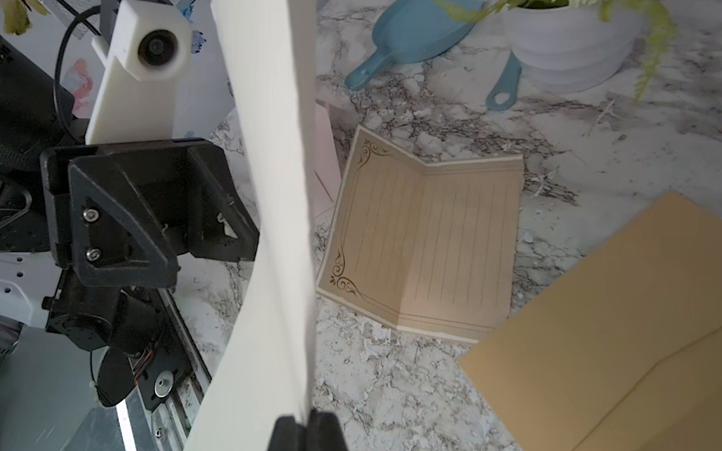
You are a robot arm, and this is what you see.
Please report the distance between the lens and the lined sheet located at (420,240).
44.5 cm

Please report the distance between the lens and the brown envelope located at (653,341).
33.7 cm

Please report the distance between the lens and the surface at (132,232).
16.2 cm

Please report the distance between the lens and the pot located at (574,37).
38.4 cm

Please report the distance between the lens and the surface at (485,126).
48.2 cm

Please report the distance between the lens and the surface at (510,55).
51.0 cm

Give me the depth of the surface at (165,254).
15.8 cm

